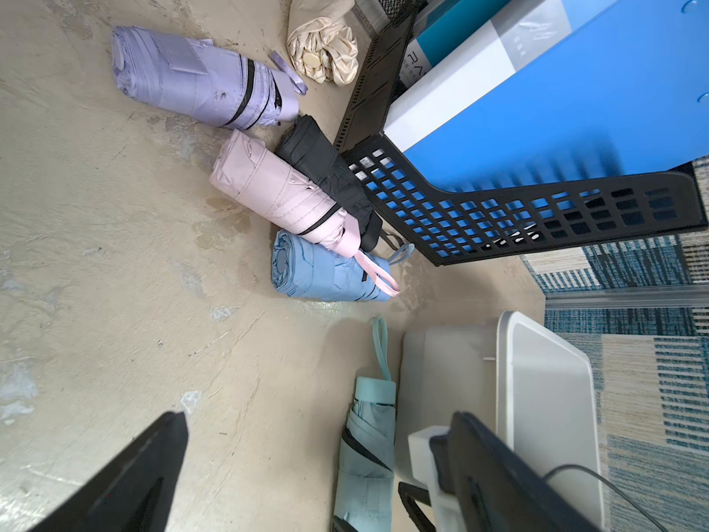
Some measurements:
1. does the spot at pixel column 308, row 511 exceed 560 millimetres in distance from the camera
nope
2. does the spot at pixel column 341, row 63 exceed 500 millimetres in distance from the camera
nope
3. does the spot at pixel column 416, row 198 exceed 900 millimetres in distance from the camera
nope
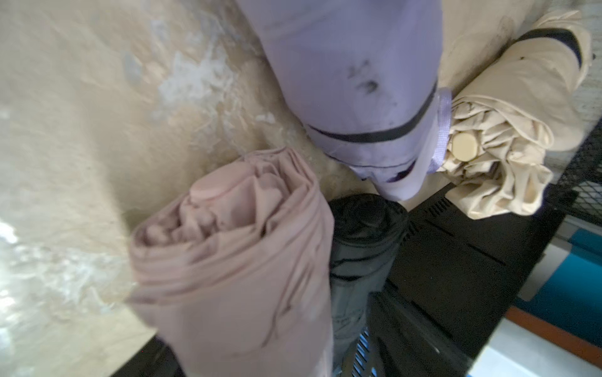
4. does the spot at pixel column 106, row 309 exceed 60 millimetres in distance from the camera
yep
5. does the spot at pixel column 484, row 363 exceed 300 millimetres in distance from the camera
nope
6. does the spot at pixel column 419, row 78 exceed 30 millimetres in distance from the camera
yep
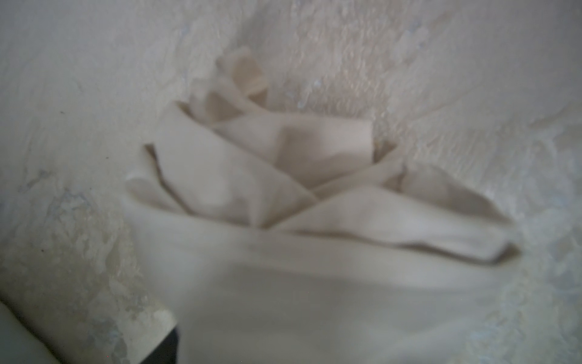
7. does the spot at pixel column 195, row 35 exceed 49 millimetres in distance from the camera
yep
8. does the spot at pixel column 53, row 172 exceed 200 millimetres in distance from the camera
nope
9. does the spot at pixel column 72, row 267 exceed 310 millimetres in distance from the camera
nope
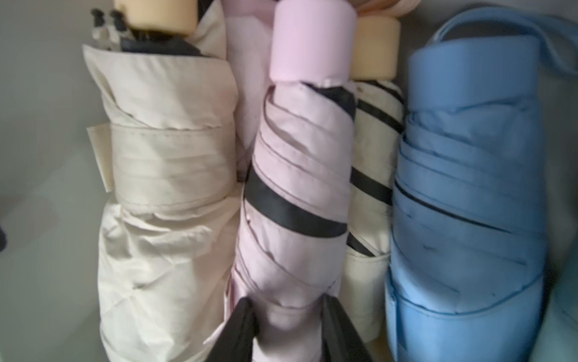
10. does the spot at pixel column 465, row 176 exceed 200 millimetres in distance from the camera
nope
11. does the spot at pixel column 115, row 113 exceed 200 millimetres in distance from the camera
nope
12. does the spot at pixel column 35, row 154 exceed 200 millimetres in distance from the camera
nope
